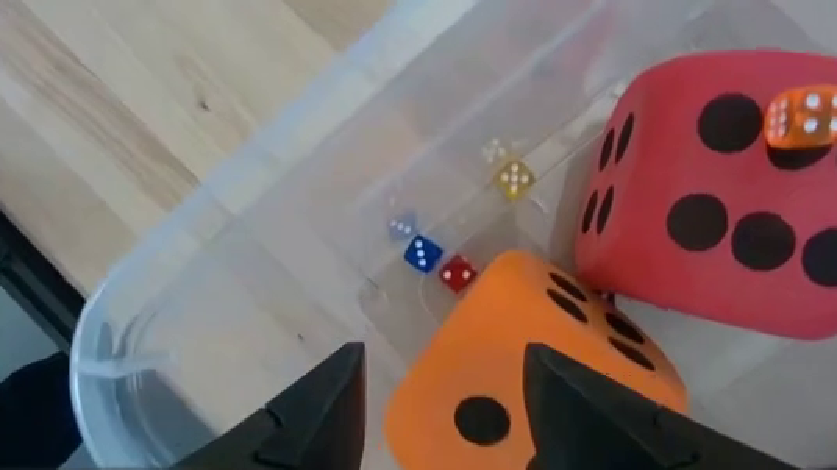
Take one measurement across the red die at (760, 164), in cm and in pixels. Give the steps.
Actual size ≈ 7.7 cm
Endpoints: (726, 322), (786, 51)
Apparent size = √((786 − 726)² + (322 − 51)²) = 278 px
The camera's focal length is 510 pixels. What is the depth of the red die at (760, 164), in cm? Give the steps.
Distance from the camera = focal length × actual size / apparent size = 510 × 7.7 / 278 = 14.1 cm
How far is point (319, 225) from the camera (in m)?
0.253
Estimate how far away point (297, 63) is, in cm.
24.7
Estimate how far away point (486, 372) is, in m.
0.156
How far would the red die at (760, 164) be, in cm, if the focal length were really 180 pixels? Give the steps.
Distance from the camera = focal length × actual size / apparent size = 180 × 7.7 / 278 = 5.0 cm
